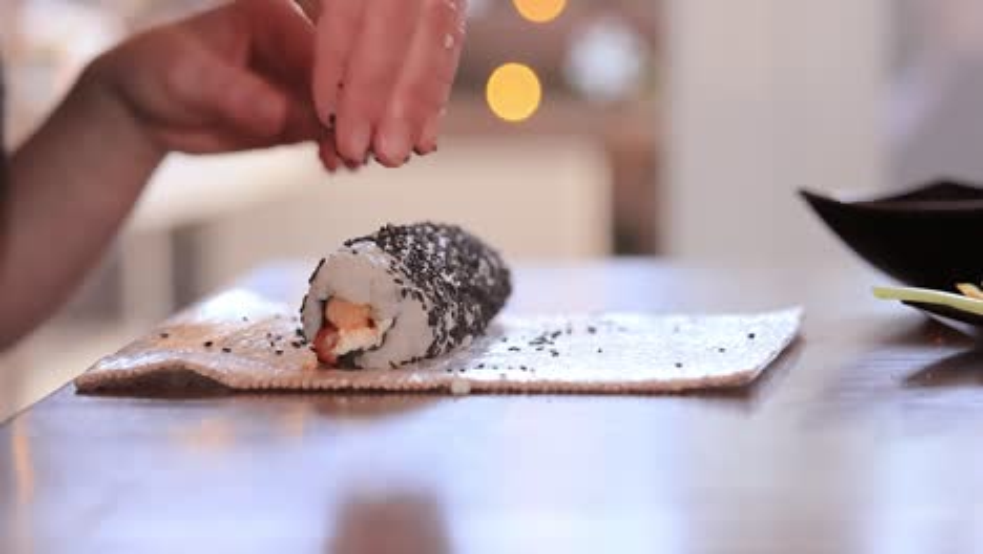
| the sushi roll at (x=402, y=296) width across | 4.7 cm. |
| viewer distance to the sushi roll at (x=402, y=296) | 94.9 cm. |
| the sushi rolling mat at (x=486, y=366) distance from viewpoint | 93.9 cm. |
